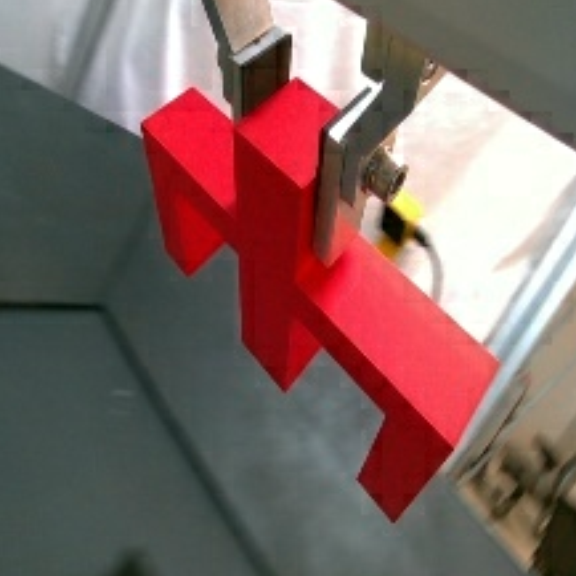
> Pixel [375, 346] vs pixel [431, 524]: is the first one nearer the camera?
Yes
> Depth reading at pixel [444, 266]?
The camera sees pixel [444, 266] at a depth of 0.49 m.
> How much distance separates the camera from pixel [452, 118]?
From where the picture was taken, pixel [452, 118] is about 0.50 m away.
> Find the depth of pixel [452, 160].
The image puts pixel [452, 160] at a depth of 0.50 m.
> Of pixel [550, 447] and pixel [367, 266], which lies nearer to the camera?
Of pixel [550, 447] and pixel [367, 266], the one in front from the camera's view is pixel [367, 266].
